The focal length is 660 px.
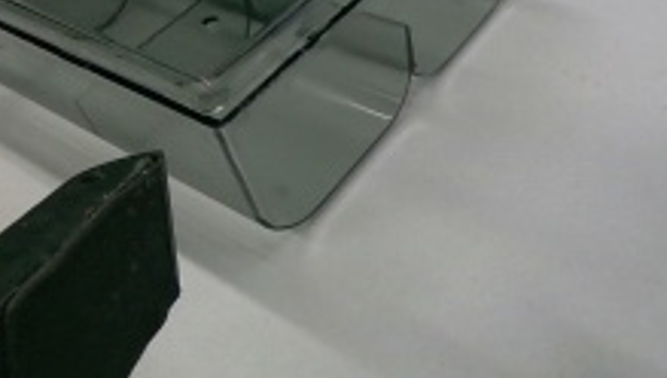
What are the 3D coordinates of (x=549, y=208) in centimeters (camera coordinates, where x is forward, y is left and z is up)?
(15.1, -5.1, -0.5)

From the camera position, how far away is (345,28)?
0.504 ft

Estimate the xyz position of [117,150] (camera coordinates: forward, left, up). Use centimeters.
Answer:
(19.4, 6.0, 1.1)

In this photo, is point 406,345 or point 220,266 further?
point 220,266

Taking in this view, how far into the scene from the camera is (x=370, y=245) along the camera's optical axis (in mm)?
156

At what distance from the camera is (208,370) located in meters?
0.145

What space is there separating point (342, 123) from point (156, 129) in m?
0.045

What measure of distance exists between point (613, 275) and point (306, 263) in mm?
68

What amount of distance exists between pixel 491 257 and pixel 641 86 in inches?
2.68

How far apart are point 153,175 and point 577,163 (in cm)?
10.9

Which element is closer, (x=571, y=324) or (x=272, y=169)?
(x=571, y=324)

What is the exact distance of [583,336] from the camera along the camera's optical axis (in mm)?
130

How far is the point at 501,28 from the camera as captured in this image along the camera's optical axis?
19.6 cm

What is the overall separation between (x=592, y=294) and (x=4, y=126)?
0.175 meters

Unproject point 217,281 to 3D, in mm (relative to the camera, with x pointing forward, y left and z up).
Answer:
(158, 26, -21)

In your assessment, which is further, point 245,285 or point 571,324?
point 245,285

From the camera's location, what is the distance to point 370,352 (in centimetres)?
13.9

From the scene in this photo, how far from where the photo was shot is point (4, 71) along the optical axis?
0.212 meters

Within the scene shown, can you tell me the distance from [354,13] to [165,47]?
0.093 m

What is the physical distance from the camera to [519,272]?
0.468 feet

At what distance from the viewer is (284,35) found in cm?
14.4
